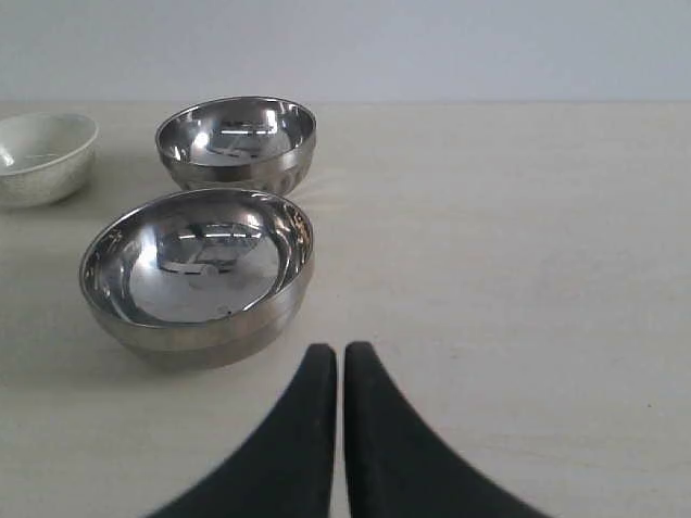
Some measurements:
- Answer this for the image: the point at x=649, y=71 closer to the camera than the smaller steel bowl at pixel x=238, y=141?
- No
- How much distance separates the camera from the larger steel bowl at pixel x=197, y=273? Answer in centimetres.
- Looks like 38.8 centimetres.
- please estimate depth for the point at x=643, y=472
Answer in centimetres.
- It's roughly 28.0 centimetres from the lens.
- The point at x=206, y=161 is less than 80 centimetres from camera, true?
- Yes
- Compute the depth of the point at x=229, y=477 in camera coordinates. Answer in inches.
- About 2.8 inches from the camera.
